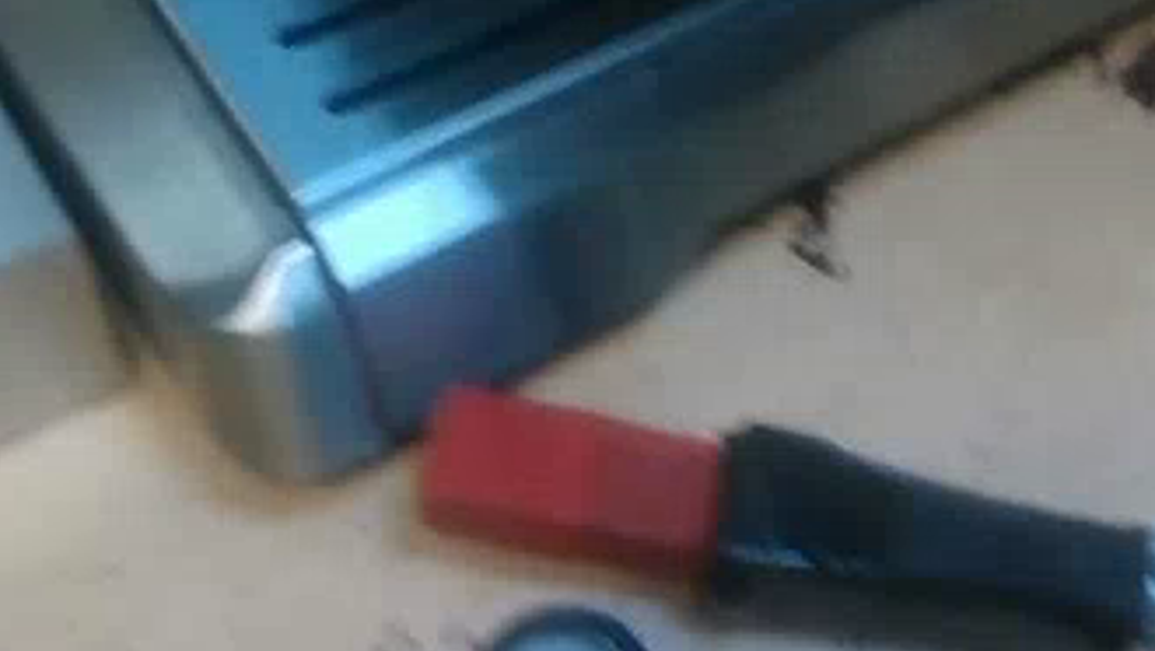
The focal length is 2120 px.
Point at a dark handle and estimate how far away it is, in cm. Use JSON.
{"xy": [820, 516], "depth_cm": 33.5}
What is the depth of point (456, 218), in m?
0.331
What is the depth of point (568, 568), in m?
0.360
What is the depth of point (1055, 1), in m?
0.387
